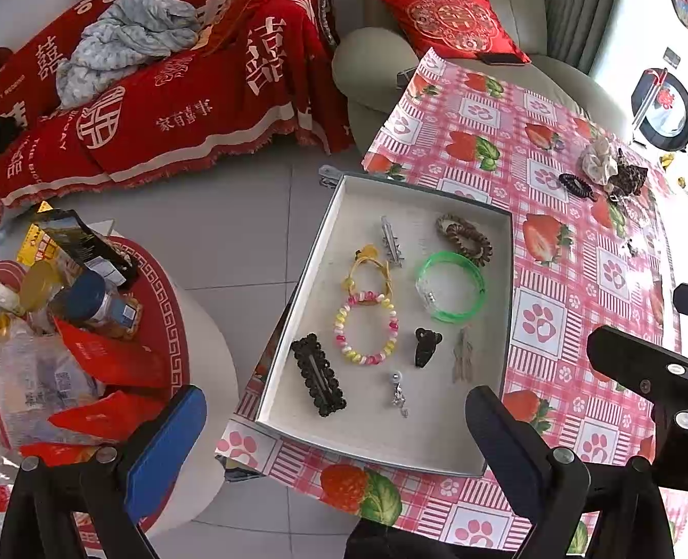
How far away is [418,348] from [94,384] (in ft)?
1.737

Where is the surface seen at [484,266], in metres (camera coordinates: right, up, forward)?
(0.160, 0.016, 0.336)

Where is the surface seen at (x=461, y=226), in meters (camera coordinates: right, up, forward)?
(0.140, 0.065, 0.357)

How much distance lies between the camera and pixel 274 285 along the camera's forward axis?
942 mm

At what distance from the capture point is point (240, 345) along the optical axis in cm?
86.9

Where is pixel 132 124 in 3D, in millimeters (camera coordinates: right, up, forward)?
(-760, 579, 859)

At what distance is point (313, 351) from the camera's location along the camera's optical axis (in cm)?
29.9

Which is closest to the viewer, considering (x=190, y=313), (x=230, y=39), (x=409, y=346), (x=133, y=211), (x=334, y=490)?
(x=334, y=490)

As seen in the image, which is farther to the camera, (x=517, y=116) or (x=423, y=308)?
(x=517, y=116)

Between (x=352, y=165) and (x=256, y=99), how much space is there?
42.9 cm

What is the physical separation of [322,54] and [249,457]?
97.7 centimetres

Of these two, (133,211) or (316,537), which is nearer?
(316,537)

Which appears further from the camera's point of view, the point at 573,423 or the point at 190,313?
the point at 190,313

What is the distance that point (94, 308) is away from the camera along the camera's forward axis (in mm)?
415

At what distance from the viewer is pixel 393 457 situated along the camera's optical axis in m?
0.255

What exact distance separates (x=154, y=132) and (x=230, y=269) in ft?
1.971

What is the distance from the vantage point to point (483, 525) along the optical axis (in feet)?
0.721

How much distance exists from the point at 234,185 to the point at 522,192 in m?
1.010

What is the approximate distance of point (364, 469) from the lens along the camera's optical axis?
0.841 feet

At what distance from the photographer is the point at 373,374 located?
0.291 metres

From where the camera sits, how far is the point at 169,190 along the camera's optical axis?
3.703ft

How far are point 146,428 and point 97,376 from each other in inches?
14.21

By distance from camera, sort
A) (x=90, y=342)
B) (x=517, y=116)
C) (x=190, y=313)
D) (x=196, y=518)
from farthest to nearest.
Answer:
1. (x=196, y=518)
2. (x=190, y=313)
3. (x=517, y=116)
4. (x=90, y=342)
